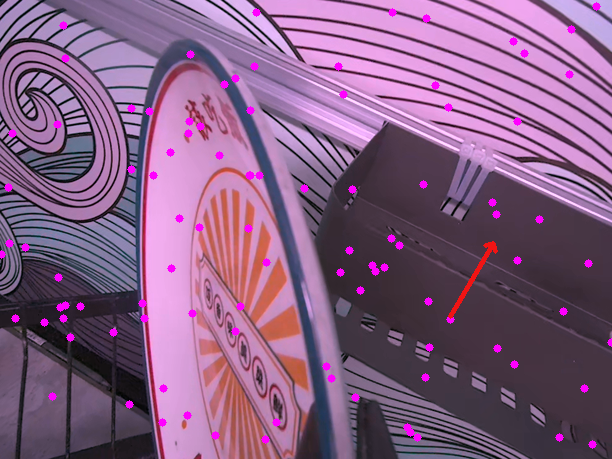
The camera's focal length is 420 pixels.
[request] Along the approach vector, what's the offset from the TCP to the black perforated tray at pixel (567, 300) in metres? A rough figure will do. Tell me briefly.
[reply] 0.15 m from the fingertips.
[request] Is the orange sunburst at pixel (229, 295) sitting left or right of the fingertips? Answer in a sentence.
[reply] That's left.
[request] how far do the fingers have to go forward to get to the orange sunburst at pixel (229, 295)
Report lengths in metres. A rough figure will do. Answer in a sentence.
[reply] That'd be 0.06 m.
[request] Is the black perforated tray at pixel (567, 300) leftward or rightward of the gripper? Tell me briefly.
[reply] My answer: right.
